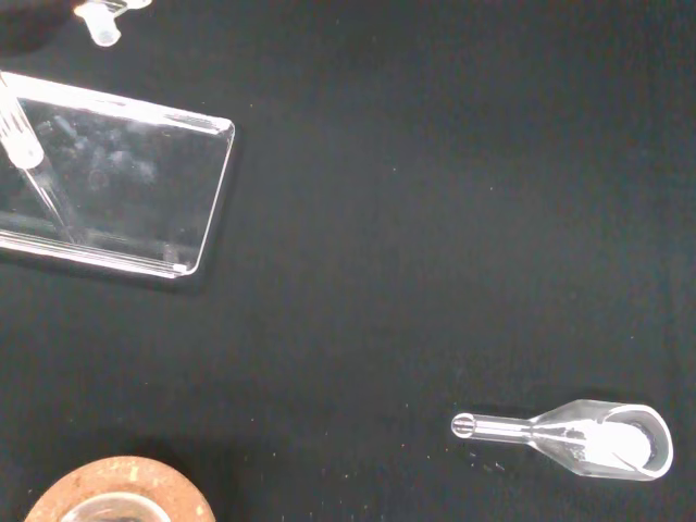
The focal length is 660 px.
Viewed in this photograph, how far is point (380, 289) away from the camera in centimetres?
35.9

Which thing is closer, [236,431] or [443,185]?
[236,431]

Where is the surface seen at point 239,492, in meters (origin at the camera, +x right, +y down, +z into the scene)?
(-0.052, 0.107, 0.309)

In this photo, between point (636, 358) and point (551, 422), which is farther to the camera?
point (636, 358)

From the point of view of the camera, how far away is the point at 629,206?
401mm

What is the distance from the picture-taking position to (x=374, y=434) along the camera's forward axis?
0.33m

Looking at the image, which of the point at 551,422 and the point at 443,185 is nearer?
the point at 551,422

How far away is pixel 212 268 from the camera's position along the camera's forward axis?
35.2 centimetres

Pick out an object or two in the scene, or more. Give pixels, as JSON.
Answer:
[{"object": "small clear glass scoop", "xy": [575, 434]}]

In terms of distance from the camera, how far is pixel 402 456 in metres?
0.33

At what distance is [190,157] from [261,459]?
17.1cm

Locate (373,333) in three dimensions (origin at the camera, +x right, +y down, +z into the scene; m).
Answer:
(0.012, 0.037, 0.349)

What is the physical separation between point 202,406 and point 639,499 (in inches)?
8.66

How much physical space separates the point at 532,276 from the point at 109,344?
22.8cm

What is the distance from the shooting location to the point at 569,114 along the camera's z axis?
424 mm

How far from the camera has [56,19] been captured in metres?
0.40

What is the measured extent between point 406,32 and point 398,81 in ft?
0.13

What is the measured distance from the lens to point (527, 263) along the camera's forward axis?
1.236 feet
